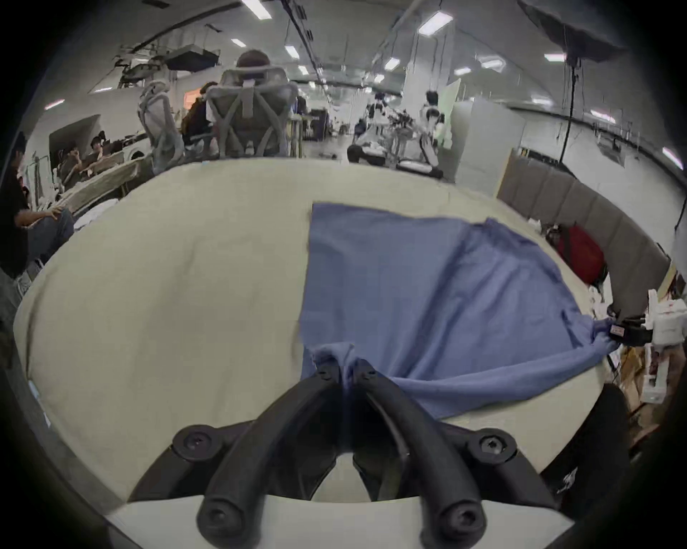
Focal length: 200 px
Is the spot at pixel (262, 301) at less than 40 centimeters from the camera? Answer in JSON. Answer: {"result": true}
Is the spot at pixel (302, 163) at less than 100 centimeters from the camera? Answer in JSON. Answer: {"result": true}
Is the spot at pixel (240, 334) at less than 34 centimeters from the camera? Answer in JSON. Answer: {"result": true}
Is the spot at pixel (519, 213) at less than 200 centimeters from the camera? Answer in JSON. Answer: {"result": true}
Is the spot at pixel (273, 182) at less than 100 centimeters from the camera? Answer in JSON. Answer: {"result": true}
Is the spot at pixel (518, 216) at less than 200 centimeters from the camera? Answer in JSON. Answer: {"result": true}
